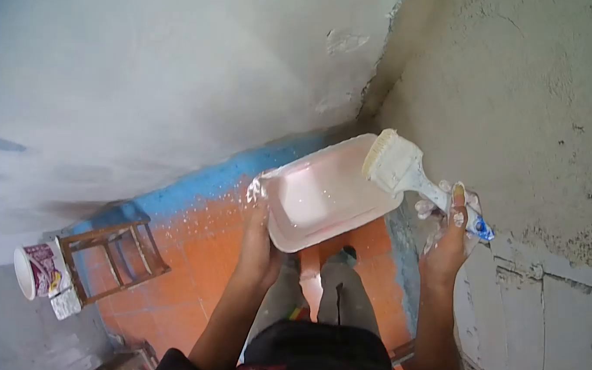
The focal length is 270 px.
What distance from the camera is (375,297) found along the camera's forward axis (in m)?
1.247

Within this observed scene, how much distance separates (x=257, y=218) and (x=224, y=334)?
0.580 feet

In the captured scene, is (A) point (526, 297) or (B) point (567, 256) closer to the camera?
(B) point (567, 256)

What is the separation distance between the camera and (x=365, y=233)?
1.272 metres

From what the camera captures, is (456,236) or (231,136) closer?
(456,236)

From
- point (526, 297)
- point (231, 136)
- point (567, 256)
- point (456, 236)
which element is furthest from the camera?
point (231, 136)

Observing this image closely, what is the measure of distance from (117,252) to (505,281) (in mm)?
1935

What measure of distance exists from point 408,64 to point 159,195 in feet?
4.542

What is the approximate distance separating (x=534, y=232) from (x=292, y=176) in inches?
19.31

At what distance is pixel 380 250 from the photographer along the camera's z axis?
4.124ft

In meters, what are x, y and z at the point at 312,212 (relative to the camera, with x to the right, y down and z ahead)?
(0.025, 0.042, 0.409)

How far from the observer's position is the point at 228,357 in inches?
13.08

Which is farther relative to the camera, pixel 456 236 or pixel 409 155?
pixel 409 155

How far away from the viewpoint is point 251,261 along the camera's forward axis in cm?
32.1

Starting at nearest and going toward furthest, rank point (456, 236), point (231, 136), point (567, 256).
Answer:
point (456, 236) < point (567, 256) < point (231, 136)

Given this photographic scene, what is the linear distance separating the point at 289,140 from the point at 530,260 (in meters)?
1.081

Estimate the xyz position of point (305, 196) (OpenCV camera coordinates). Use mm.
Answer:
(14, 18, 413)

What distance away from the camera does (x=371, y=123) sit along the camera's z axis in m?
1.224

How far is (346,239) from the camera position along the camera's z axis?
1285 millimetres

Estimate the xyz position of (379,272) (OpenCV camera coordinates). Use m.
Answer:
(0.411, 0.440, 1.247)

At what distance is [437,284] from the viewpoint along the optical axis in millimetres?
274

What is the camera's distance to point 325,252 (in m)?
1.302

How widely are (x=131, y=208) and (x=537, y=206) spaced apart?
191.7 centimetres
